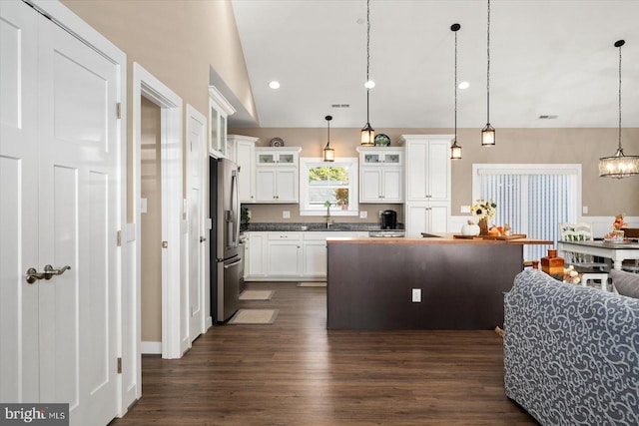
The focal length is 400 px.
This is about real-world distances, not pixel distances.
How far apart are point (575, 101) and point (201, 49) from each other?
5.99 metres

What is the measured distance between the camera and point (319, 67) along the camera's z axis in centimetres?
590

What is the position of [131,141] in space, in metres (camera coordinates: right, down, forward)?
(-1.18, -0.45, 2.51)

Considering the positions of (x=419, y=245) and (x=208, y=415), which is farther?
(x=419, y=245)

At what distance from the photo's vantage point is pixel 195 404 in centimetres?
246

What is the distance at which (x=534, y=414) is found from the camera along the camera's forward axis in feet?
7.25

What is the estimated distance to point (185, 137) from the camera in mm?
3430

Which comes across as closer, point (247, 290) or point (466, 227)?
point (466, 227)

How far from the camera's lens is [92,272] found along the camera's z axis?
211 cm

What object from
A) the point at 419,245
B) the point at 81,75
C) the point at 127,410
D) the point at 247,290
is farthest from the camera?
the point at 247,290

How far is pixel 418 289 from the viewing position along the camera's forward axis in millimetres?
4156

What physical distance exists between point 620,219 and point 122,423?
6.19 meters

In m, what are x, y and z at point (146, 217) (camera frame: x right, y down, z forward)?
(-1.45, 0.04, 3.34)

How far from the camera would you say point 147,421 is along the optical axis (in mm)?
2270

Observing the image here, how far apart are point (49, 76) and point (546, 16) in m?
5.57

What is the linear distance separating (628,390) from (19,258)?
2.46 m

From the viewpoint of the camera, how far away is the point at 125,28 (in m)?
2.42

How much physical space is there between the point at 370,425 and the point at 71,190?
198 cm

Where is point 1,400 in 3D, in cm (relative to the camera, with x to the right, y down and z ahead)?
(-120, 71, 151)

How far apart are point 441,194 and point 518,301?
4474 millimetres

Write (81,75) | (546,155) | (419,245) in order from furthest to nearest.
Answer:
(546,155) → (419,245) → (81,75)

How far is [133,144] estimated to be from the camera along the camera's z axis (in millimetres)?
2525

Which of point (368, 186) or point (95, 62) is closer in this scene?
point (95, 62)
